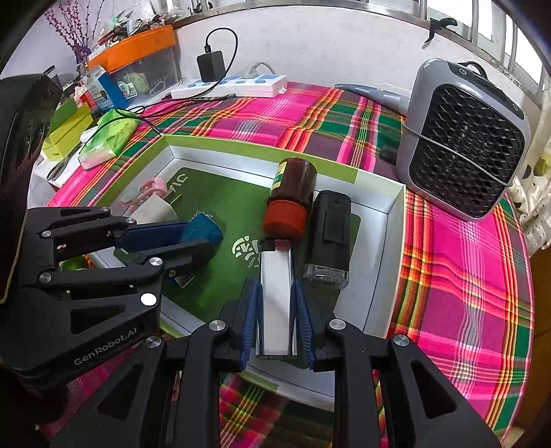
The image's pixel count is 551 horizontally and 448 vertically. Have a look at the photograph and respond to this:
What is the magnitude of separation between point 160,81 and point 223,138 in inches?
18.40

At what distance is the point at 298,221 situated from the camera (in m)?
0.131

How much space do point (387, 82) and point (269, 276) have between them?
1.718ft

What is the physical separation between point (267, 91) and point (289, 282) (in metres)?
0.320

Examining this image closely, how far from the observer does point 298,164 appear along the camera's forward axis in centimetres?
14.5

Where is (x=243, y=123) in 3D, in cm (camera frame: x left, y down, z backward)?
(3.9, -13.8, -24.4)

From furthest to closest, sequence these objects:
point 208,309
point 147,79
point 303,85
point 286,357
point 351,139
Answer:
point 147,79
point 303,85
point 351,139
point 208,309
point 286,357

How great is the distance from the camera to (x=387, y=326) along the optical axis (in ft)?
0.268

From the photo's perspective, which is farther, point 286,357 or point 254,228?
point 254,228

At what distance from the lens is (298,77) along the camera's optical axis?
0.434 m

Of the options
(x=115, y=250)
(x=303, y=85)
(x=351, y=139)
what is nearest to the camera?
(x=115, y=250)

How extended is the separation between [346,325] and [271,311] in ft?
0.163

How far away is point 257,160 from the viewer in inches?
6.84

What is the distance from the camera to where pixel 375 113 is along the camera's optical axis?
0.273 metres

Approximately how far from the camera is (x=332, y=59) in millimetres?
366

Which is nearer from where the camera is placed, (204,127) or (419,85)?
(419,85)

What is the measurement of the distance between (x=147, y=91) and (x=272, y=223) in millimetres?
599

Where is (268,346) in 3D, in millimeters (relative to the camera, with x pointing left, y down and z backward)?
(3, 62, -102)

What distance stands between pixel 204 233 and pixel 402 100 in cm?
34.9

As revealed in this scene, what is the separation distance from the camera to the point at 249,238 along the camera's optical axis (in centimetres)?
15.3

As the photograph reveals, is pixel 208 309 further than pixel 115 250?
No

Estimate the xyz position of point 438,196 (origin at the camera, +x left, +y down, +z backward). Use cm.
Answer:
(-14.4, -3.1, -14.3)

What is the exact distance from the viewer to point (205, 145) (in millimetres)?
185
